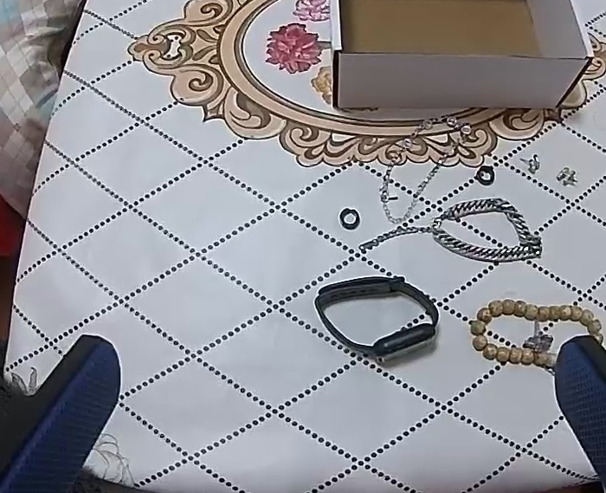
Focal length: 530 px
Prompt: What depth would a depth sensor at the camera report for point (185, 363)? I need it in centimeters. Digits only.
Response: 33.6

Prompt: Camera distance of point (215, 177)? I need it in centimeters. Digits only.
Response: 36.9

Prompt: How far does point (423, 400) lie from the point of view of this shot? I need it in centimeters. Digits only.
Response: 32.3

Prompt: the depth at point (310, 212)? I need it in centimeters. Digits only.
Response: 35.9

Prompt: What's the distance between point (423, 400) and point (150, 222)? I need it in centimeters. Digits only.
Response: 21.9

Prompt: More than 18 cm between the camera and point (150, 222)?
Response: Yes

